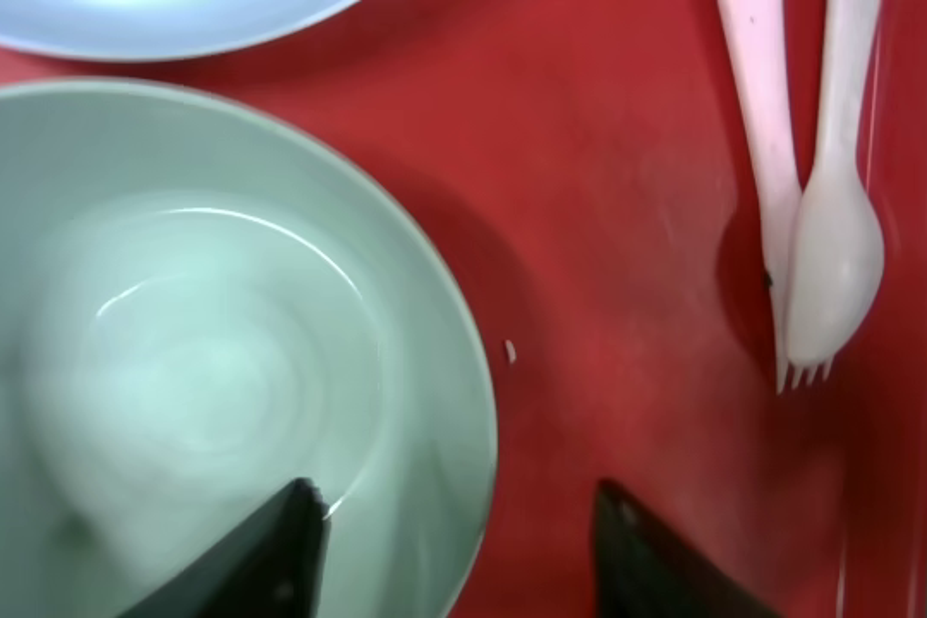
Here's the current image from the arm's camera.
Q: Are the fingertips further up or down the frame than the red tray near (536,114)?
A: Down.
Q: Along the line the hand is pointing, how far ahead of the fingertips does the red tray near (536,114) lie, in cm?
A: 8
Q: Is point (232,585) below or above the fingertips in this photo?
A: Below.
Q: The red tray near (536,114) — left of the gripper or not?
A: No.
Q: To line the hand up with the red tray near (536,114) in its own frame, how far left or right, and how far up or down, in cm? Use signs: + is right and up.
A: 2, 6
